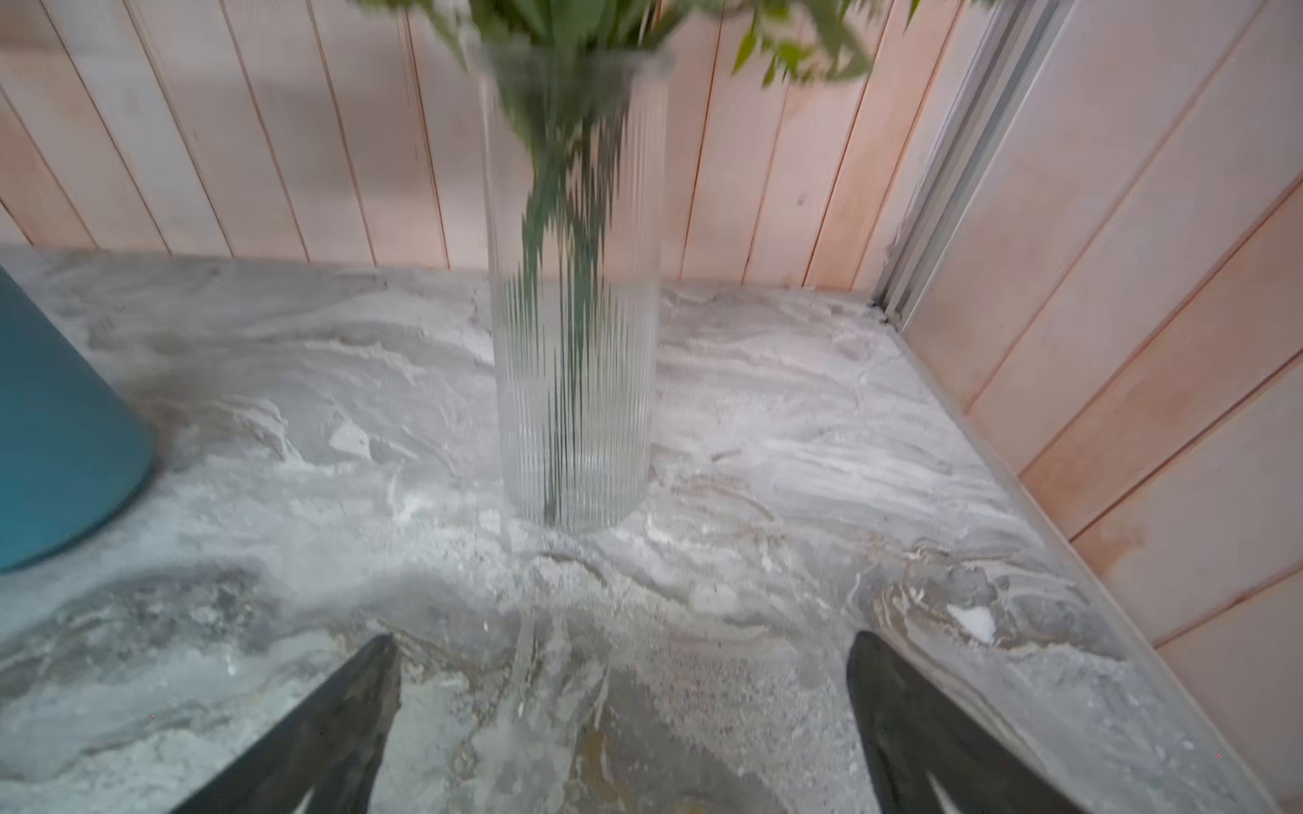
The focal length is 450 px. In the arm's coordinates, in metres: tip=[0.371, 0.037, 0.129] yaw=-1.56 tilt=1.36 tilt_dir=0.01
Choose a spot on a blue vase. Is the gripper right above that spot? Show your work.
Blue vase: pixel (97, 459)
Where the gripper would land: (601, 804)
Gap right in the picture: about -0.253 m
Gap up in the picture: about 0.116 m
Picture right, in the arm's axes = (cos(yaw), sin(yaw)) = (cos(-1.56), sin(-1.56)) = (0.011, -1.000)
Picture up, in the arm's axes = (-sin(yaw), cos(yaw)) = (1.000, 0.011)
Move = gap right * picture right + gap up * picture up = -0.253 * (0.011, -1.000) + 0.116 * (1.000, 0.011) = (0.113, 0.254) m
Goal = tip + move = (0.371, 0.037) + (0.113, 0.254) = (0.484, 0.291) m
Length of the move = sqrt(0.113^2 + 0.254^2) = 0.278 m
Lined up (within 0.02 m)? 0.278 >= 0.02, so no
